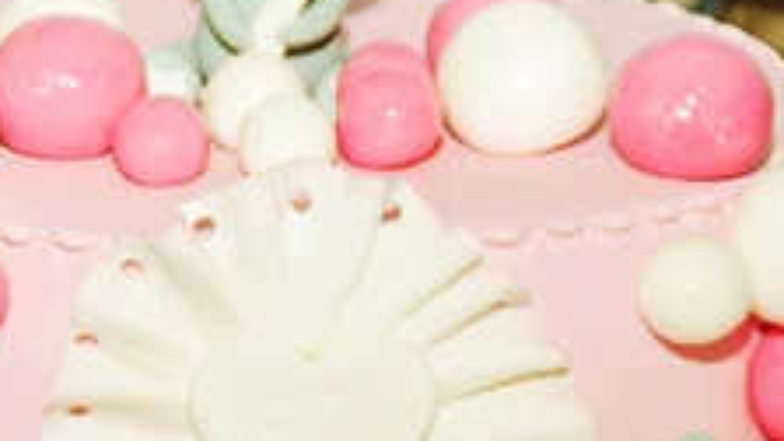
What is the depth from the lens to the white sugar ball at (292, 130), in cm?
82.0
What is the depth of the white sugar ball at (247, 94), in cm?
85.8
